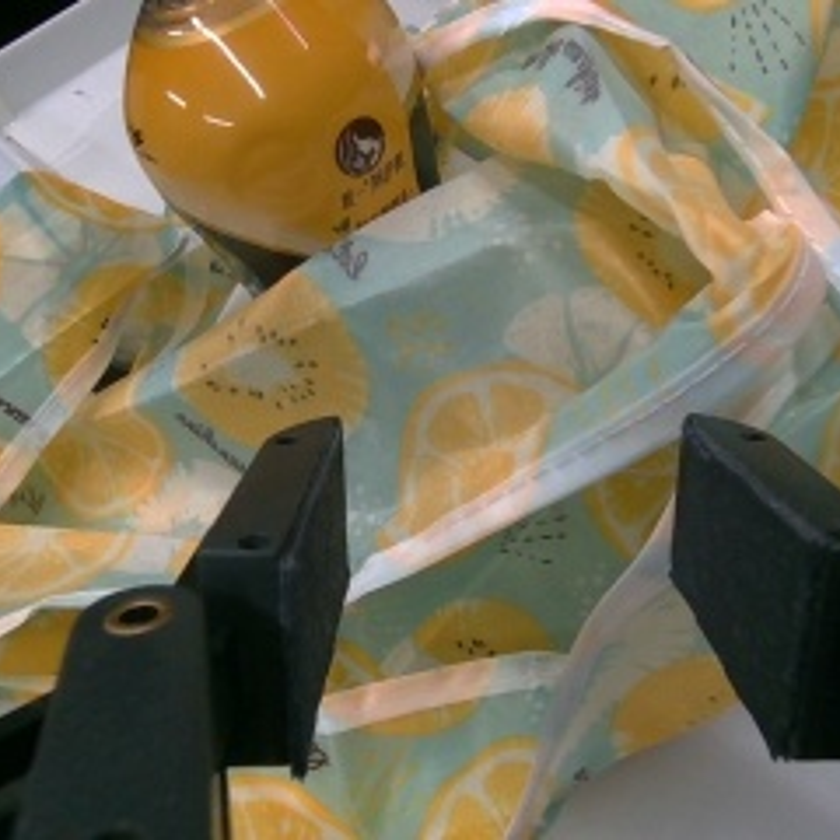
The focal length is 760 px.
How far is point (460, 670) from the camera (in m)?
0.16
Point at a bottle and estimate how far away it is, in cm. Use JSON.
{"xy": [274, 124], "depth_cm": 13.7}
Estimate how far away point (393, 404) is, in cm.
16.1
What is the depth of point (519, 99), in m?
0.15
